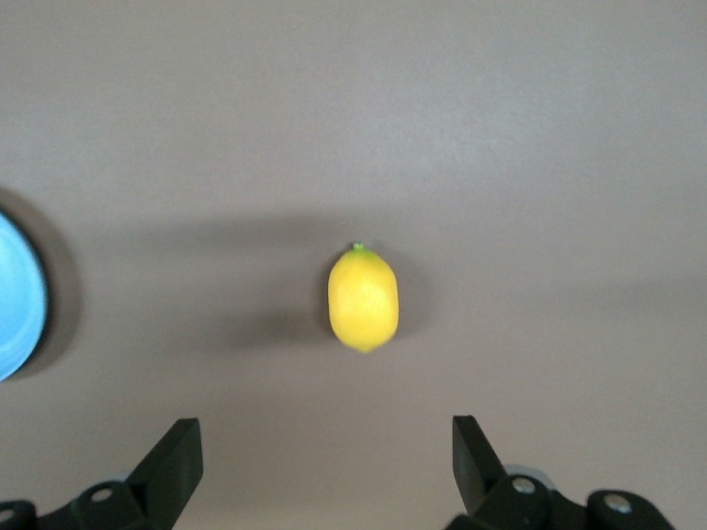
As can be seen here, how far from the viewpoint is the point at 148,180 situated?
378 mm

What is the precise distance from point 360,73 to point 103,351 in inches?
13.95

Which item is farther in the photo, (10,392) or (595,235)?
(10,392)

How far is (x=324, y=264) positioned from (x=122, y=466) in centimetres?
30.4

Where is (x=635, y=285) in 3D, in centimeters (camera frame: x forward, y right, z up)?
(38.7, 25.5, -1.7)

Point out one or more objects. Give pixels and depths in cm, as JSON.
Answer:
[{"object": "blue plate", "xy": [18, 299], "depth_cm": 39.3}]

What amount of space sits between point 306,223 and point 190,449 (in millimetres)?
263

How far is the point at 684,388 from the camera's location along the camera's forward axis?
1.336 ft

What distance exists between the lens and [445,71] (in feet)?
1.157

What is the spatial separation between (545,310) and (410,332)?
126 mm

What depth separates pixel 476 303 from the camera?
1.294ft

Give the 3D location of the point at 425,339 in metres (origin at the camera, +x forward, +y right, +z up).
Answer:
(0.403, 0.066, -0.069)

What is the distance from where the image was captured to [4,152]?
375mm

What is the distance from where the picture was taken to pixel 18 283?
0.389 metres

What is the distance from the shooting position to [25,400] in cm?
42.7

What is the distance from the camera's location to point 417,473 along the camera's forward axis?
17.07 inches

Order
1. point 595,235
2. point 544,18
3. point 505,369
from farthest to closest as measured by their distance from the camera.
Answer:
point 505,369 → point 595,235 → point 544,18

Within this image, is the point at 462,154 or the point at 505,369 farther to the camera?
the point at 505,369
